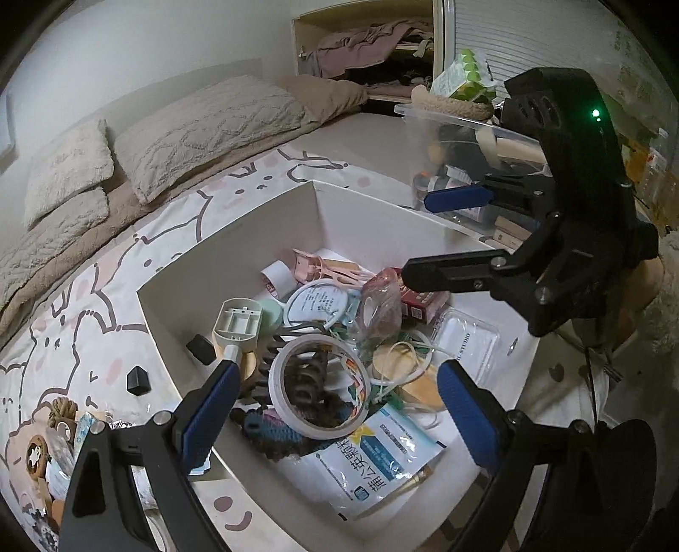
Input: I'd like to know which is nearer the camera: point (153, 175) or the tape roll at (318, 382).
Options: the tape roll at (318, 382) | point (153, 175)
Output: the tape roll at (318, 382)
Input: Which one is closer to the lens, the blue-and-white sachet at (377, 454) or the white cardboard box at (238, 237), in this image?
Options: the white cardboard box | the blue-and-white sachet
Output: the blue-and-white sachet
Input: What is the depth value of the small black block at (138, 380)?
Options: 74.2 cm | 42.3 cm | 130.1 cm | 24.1 cm
Output: 24.1 cm
Input: What's the depth to point (277, 419)?
Options: 12.8 cm | 20.6 cm
Output: 20.6 cm
Input: In this picture, how far from the camera is point (307, 199)?
Options: 33.5 cm | 56.4 cm
Output: 33.5 cm
Input: What's the range from the camera to point (263, 437)?
Options: 19.6 cm | 9.4 cm
Output: 19.6 cm
Input: distance from camera to point (160, 320)?
Options: 106.5 cm | 223.0 cm | 50.9 cm | 24.3 cm
Output: 24.3 cm
